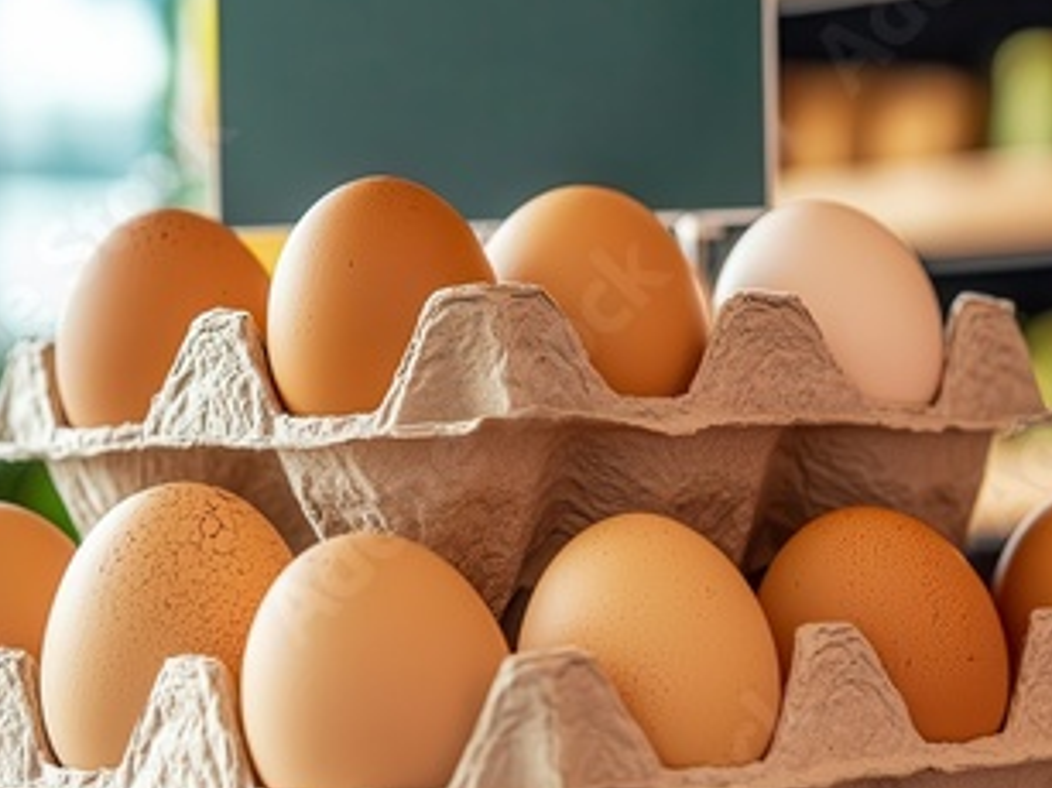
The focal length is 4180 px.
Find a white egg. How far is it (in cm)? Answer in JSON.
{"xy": [848, 292], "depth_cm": 76.6}
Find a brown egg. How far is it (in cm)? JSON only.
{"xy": [149, 611], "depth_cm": 71.2}
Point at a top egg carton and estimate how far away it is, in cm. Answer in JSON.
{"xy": [546, 429], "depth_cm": 72.4}
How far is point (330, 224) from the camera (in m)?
0.724
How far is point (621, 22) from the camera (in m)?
0.878
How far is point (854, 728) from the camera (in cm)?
71.1
